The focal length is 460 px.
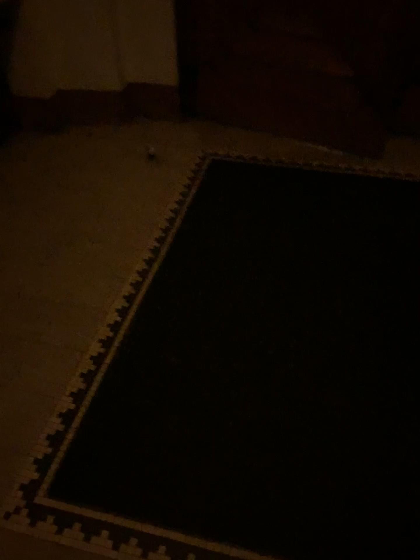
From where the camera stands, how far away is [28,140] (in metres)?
2.87

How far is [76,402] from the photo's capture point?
5.00 feet

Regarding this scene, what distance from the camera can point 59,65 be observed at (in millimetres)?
2824

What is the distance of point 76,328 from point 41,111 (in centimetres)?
178

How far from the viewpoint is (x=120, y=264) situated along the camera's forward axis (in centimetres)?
202

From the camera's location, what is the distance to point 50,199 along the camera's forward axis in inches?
94.4

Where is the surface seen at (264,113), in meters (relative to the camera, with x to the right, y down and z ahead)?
(0.34, -0.98, 2.84)

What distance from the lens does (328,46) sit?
242cm

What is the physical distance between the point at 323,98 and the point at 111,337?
1813 mm

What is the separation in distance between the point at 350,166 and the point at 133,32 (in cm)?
153

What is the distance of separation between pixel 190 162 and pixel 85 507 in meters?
1.91

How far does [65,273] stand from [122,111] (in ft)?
4.89

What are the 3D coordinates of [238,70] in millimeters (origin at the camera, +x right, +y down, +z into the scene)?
(176, -1224, 2771)

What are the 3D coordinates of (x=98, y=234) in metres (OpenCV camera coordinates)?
(-0.52, -0.19, 2.18)

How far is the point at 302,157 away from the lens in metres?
2.69

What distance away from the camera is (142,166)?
2631 mm

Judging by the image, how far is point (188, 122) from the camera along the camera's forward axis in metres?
3.03
